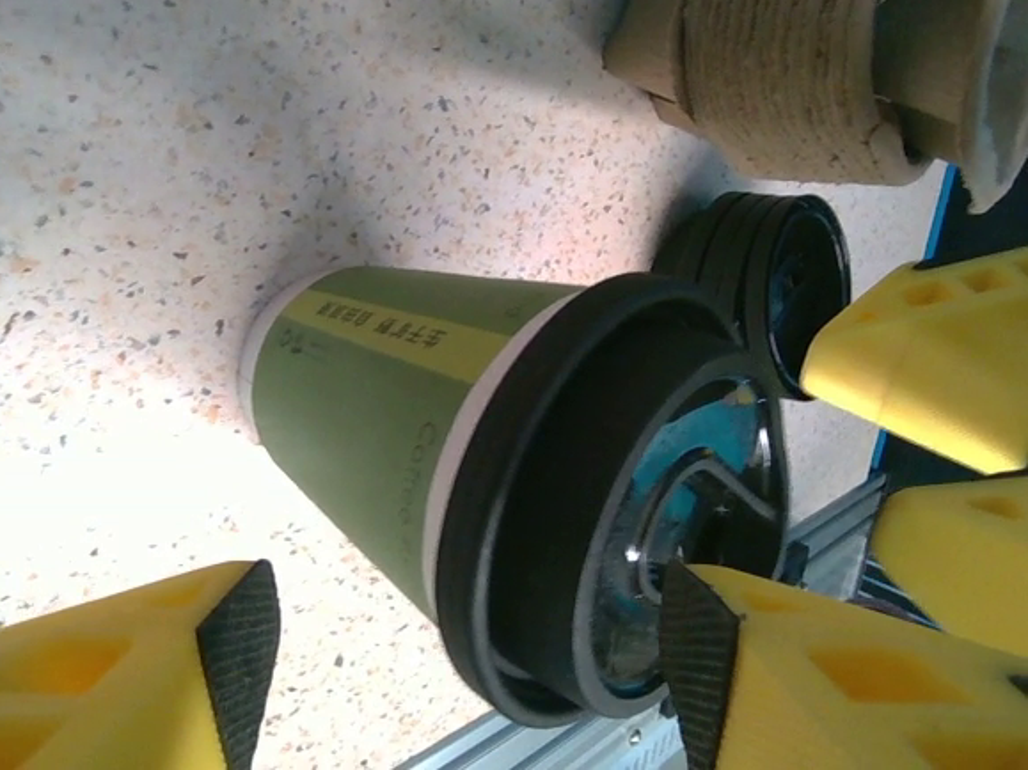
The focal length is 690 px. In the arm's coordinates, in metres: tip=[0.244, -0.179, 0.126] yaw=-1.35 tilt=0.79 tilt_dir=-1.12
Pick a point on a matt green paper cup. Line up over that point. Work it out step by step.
Matt green paper cup: at (473, 424)
Going straight down, the gripper lands at: (149, 379)
Error right in the image ≈ 0.018 m
Error up in the image ≈ 0.013 m, ignoring height (the point only appears below the landing spot because of the viewpoint)
Image right, in the arm's axes = (cos(yaw), sin(yaw)) = (cos(-1.35), sin(-1.35)) = (0.219, -0.976)
Image up, in the arm's axes = (-sin(yaw), cos(yaw)) = (0.976, 0.219)
Move = error right * image right + error up * image up = 0.018 * (0.219, -0.976) + 0.013 * (0.976, 0.219) = (0.017, -0.015) m
New position = tip + move = (0.244, -0.179) + (0.017, -0.015) = (0.261, -0.194) m
Distance to move = sqrt(0.017^2 + (-0.015)^2) = 0.023 m
Lined up before moving (within 0.02 m)? 0.023 >= 0.02, so no
